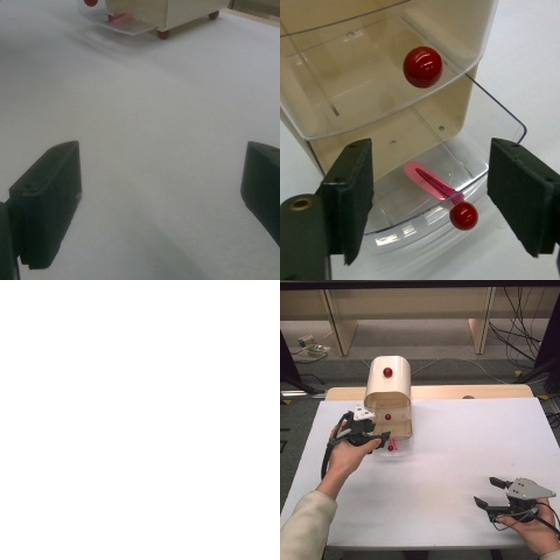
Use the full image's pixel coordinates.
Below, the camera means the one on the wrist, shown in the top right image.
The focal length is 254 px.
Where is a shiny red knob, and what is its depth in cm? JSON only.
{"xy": [463, 215], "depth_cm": 15.2}
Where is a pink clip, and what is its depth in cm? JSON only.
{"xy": [432, 181], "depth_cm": 23.1}
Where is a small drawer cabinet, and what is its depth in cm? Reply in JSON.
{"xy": [466, 110], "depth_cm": 21.6}
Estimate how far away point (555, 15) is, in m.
0.392
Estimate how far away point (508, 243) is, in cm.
20.5
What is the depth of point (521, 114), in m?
0.280
